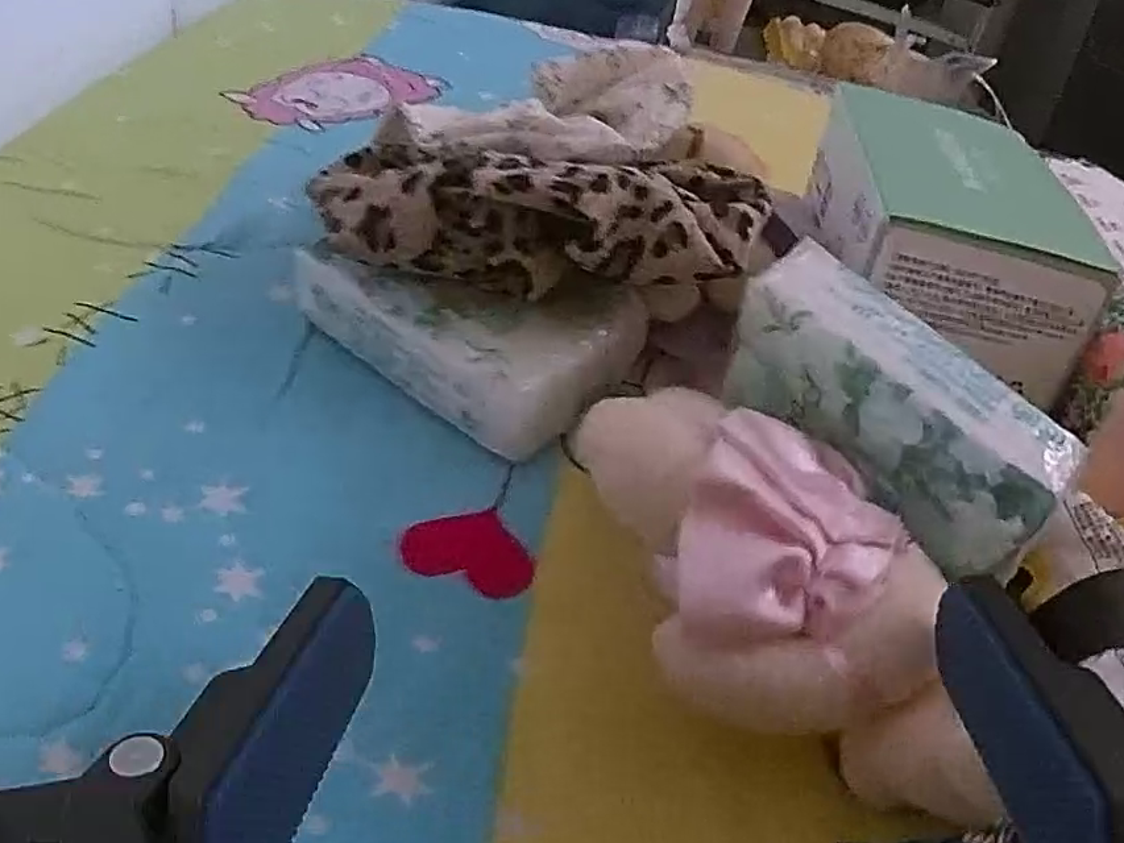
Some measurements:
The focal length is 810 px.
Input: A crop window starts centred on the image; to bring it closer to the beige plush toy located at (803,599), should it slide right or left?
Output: right
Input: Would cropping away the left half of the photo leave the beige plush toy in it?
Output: yes
